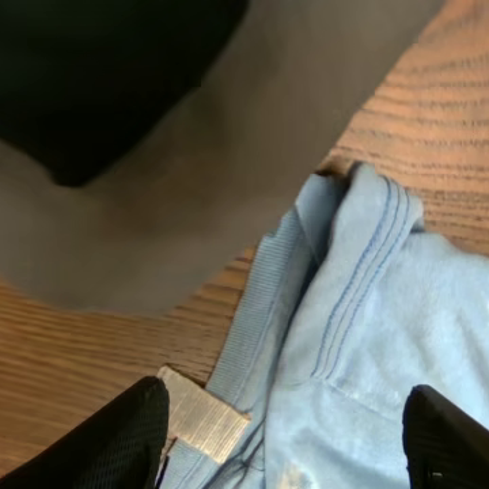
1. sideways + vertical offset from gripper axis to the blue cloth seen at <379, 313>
Right 4.0 centimetres, down 4.0 centimetres.
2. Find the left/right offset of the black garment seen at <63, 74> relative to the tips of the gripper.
Left 5.6 centimetres.
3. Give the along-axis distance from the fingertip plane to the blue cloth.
9.1 centimetres.
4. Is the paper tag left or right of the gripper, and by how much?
Left 3.9 centimetres.
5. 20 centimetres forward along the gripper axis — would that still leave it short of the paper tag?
No.
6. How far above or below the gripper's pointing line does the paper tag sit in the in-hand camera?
Down 9.3 centimetres.
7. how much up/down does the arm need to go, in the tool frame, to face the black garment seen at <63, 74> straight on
Up 6.3 centimetres.
